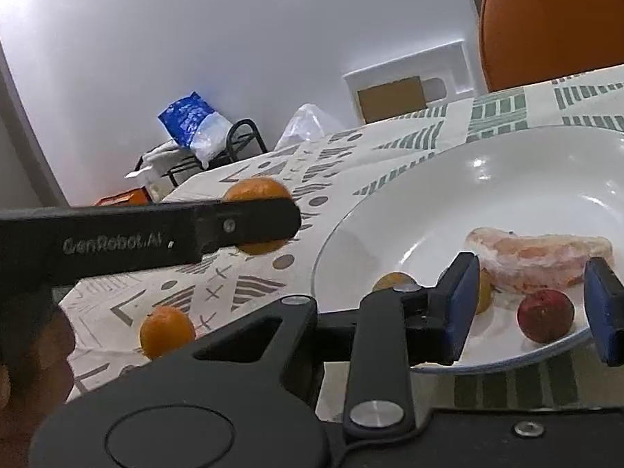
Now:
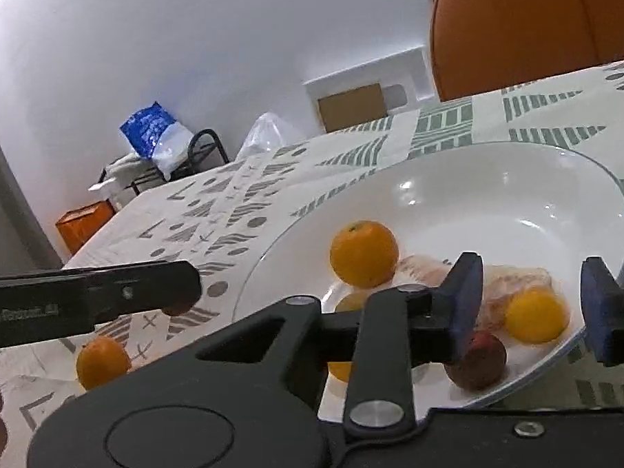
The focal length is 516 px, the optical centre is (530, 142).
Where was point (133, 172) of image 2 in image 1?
[170, 160]
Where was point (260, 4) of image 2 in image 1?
out of view
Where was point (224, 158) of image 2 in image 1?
[262, 148]
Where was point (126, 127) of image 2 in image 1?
[164, 116]
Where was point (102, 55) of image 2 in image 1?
[141, 45]
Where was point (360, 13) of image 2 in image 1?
[401, 7]
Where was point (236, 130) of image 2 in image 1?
[274, 121]
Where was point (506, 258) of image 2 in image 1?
[569, 229]
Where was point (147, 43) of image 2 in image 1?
[186, 34]
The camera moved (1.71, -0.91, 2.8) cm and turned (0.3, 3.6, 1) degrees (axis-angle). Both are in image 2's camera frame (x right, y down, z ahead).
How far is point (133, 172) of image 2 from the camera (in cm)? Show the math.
In image 1: (170, 160)
Lens distortion: too large to triangulate
Depth: about 163.9 cm
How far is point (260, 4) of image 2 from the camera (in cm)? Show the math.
In image 1: out of view, so can't triangulate
Depth: about 159.8 cm
